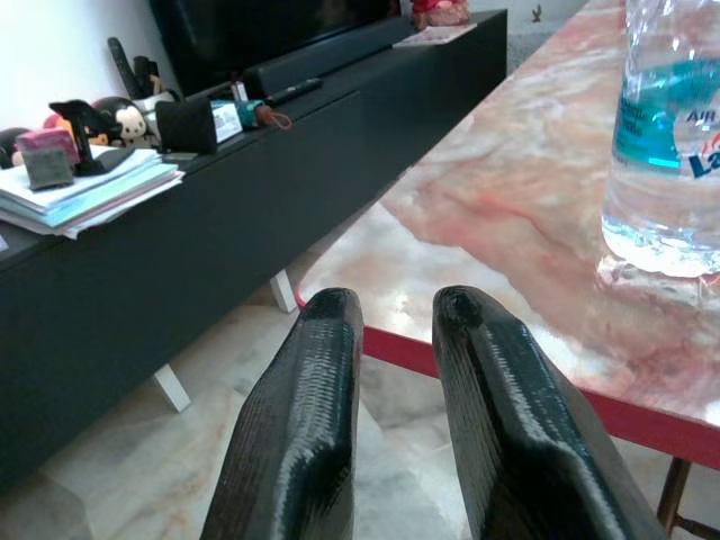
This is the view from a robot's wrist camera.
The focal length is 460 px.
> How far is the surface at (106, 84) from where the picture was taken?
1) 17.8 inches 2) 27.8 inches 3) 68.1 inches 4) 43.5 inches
4
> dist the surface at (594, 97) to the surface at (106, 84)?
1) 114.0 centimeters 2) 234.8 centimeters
1
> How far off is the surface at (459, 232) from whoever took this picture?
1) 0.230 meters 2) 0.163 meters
1
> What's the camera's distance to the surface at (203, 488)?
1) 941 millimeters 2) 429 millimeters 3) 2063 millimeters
1
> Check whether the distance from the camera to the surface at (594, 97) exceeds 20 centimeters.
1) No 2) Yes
2
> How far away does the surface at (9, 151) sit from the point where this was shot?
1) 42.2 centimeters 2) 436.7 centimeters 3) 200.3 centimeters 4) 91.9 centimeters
4
